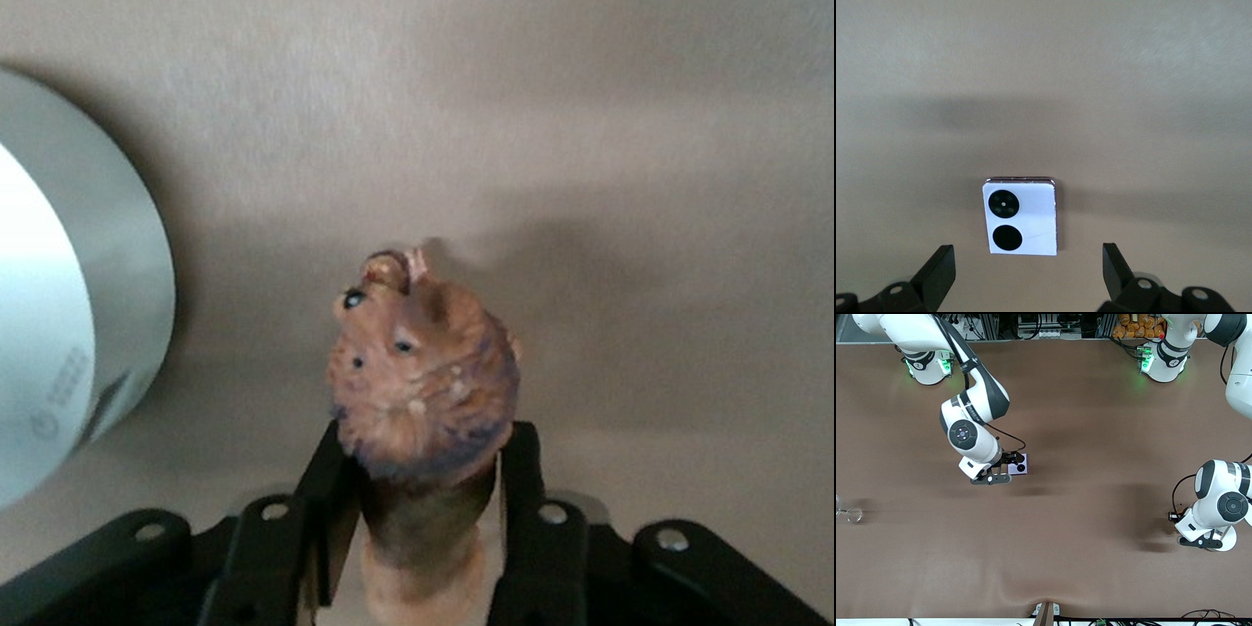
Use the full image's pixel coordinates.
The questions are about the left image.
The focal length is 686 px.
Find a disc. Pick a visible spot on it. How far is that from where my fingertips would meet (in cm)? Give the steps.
Where the fingertips would meet: pixel (429, 488), depth ≈ 16.4 cm
Disc: pixel (27, 330), depth ≈ 16.1 cm
Forward = object depth − fingertip depth = 16.1 − 16.4 = -0.3 cm
Right of the fingertips ≈ -9.6 cm
Down from the fingertips ≈ -3.8 cm
Straight-line distance = √(forward² + right² + down²) = √((-0.3)² + (-9.6)² + (-3.8)²) = 10.3 cm
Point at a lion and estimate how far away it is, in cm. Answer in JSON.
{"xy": [418, 407], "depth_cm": 10.7}
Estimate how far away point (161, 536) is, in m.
0.108
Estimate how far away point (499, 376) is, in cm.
11.6
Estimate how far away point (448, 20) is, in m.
0.168
